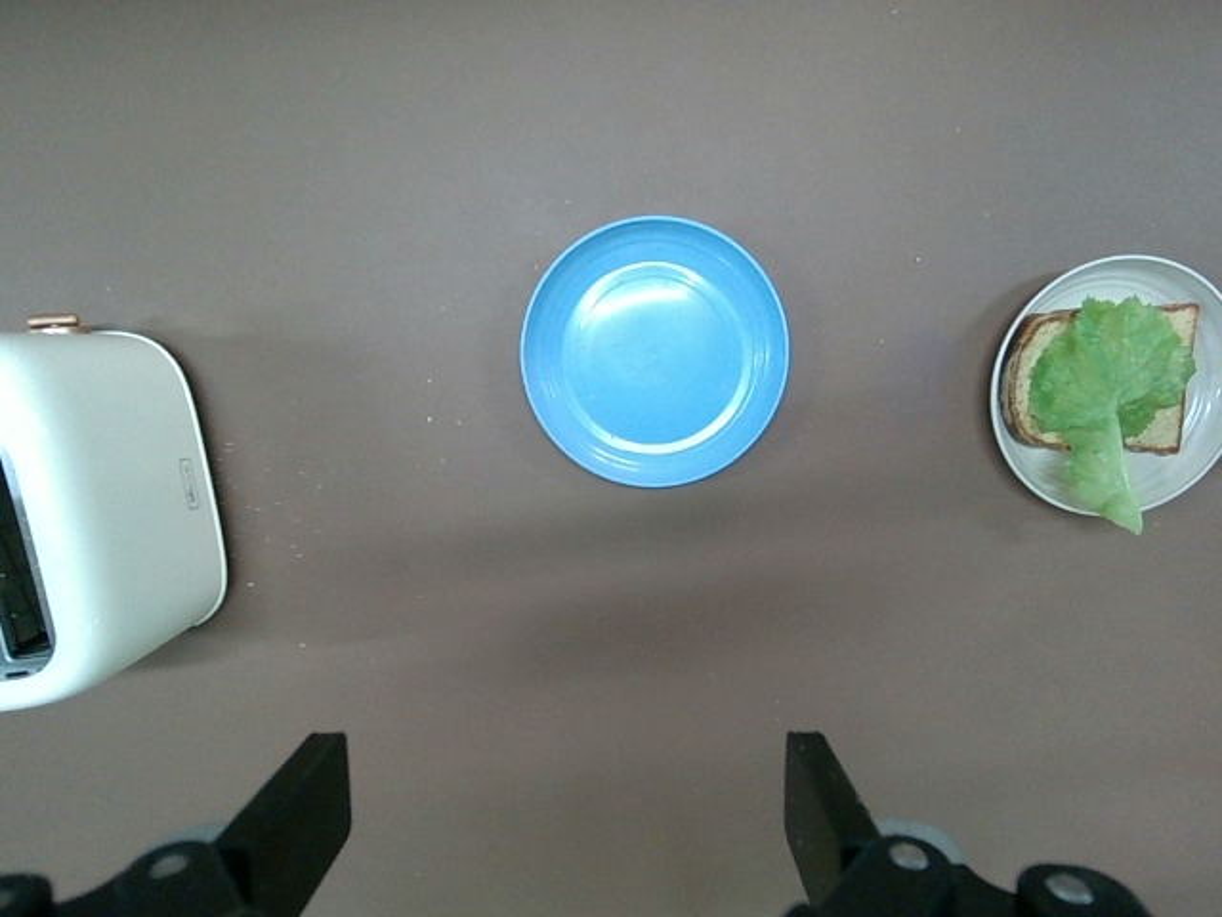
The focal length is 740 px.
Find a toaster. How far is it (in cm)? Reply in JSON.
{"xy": [111, 549], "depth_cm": 44.7}
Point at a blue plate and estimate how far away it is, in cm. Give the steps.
Pixel: (655, 335)
Opposite edges: (654, 216), (654, 486)
Apparent span = 486 - 216 = 270 px
Real span ≈ 19.9 cm
Depth = focal length * real span / apparent span = 740 * 19.9 / 270 = 54.5 cm
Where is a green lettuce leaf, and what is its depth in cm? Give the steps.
Pixel: (1117, 367)
Opposite edges: (1073, 491), (1137, 299)
Apparent span = sqrt((1137 - 1073)^2 + (491 - 299)^2) = 202 px
Real span ≈ 14.5 cm
Depth = focal length * real span / apparent span = 740 * 14.5 / 202 = 53.1 cm
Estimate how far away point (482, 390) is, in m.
0.572
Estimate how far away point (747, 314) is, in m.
0.556
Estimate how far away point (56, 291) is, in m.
0.554
